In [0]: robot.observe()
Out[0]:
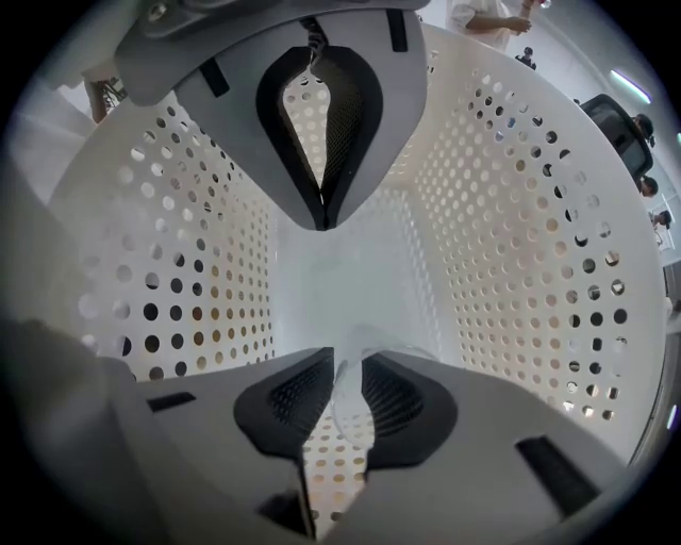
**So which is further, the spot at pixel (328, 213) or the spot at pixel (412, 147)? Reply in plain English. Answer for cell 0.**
The spot at pixel (412, 147) is the farther one.

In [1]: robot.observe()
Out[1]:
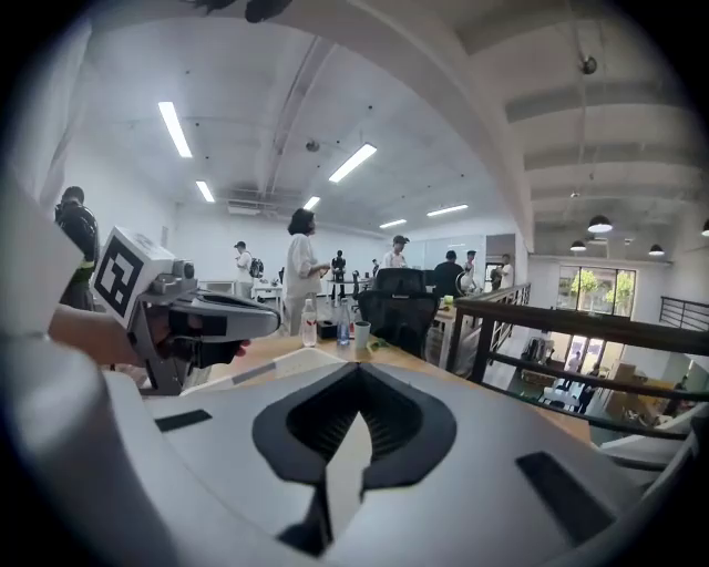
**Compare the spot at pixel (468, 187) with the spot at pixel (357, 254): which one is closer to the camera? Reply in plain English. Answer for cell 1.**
That's the spot at pixel (468, 187).

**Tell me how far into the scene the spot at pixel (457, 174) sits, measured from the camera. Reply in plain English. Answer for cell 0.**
Roughly 0.155 m from the viewpoint.

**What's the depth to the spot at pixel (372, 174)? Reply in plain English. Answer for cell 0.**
Estimated at 0.068 m.

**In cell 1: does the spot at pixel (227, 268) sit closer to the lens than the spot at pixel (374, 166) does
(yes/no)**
no

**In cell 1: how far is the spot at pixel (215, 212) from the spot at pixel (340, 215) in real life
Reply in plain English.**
approx 4.065 m

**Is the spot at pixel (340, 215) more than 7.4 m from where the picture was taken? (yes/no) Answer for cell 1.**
no

